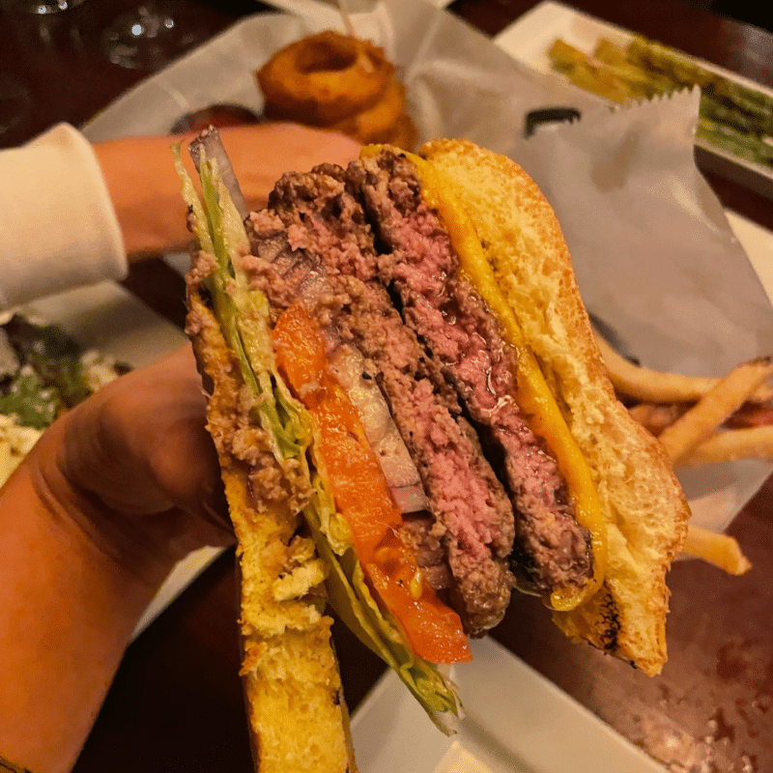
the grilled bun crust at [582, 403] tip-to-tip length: 0.11m.
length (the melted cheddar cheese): 0.09m.
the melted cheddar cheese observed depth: 0.20m.
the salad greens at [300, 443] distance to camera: 0.18m.
